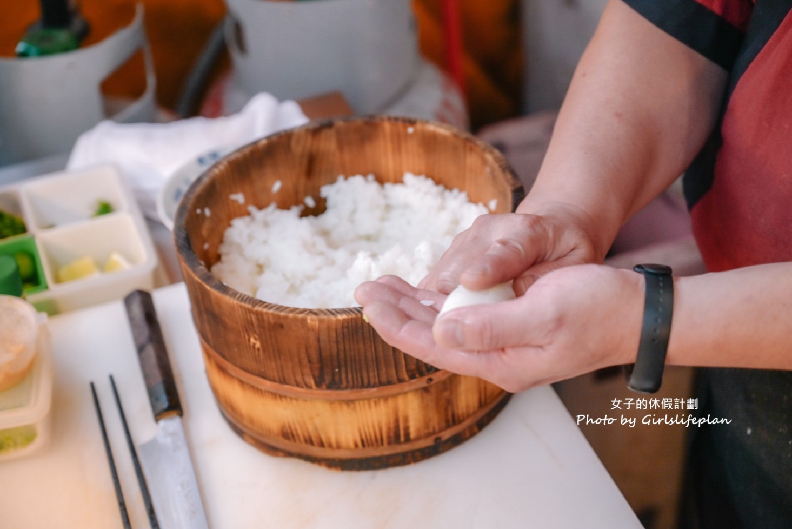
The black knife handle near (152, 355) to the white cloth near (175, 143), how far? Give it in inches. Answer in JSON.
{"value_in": 13.5}
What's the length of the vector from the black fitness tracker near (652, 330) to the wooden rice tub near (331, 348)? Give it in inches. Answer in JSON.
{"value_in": 7.6}
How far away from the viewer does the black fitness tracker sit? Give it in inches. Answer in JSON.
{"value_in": 24.5}
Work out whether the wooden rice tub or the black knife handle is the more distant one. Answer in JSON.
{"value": "black knife handle"}
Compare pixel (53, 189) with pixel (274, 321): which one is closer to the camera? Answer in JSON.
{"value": "pixel (274, 321)"}
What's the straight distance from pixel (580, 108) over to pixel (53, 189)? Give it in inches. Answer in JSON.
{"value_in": 20.1}
